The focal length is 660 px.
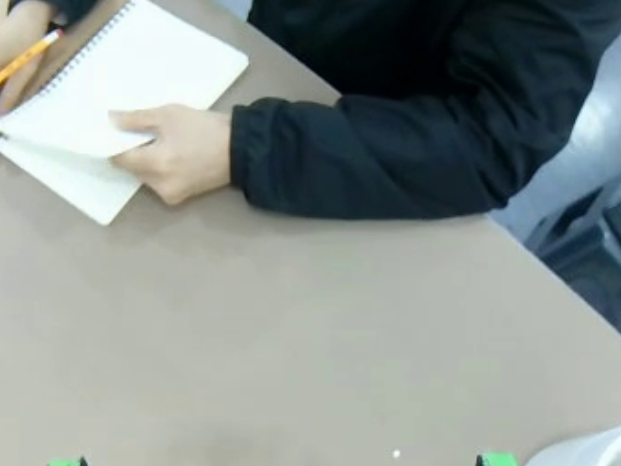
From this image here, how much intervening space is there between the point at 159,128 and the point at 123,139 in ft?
0.196

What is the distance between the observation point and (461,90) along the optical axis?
22.38 inches

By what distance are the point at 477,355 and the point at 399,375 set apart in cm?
7.2

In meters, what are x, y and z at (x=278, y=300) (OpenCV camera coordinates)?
(-0.026, 0.055, 0.540)

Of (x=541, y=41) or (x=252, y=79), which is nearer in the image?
(x=541, y=41)

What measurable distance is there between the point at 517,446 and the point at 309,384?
18.3cm

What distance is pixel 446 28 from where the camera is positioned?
57.3 cm

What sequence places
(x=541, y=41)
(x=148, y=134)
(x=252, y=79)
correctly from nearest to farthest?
(x=541, y=41)
(x=148, y=134)
(x=252, y=79)

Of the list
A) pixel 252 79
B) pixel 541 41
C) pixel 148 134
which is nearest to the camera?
pixel 541 41

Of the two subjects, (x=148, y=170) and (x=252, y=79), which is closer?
(x=148, y=170)

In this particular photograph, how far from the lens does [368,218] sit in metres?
0.558

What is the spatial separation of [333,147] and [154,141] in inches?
5.84

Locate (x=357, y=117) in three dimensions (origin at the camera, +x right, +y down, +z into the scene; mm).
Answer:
(37, -94, 533)

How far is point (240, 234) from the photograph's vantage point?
55.8cm

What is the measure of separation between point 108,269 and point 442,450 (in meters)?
0.312

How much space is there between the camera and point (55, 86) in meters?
0.591

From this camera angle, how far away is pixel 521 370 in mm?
539

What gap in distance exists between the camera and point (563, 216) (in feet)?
4.812

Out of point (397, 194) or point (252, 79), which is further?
point (252, 79)

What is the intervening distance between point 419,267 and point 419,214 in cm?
4.6

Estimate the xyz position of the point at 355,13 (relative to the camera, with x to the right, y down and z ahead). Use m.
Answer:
(0.040, -0.207, 0.603)

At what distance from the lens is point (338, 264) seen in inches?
21.95

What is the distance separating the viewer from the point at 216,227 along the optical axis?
0.559 metres
